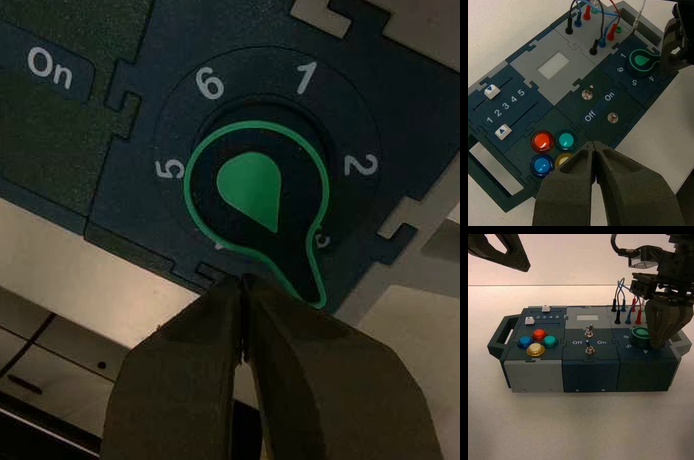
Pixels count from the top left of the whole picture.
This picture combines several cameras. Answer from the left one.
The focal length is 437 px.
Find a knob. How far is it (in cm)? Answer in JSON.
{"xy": [256, 200], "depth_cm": 12.4}
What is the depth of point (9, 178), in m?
0.164
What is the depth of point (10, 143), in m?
0.156
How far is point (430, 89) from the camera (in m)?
0.120
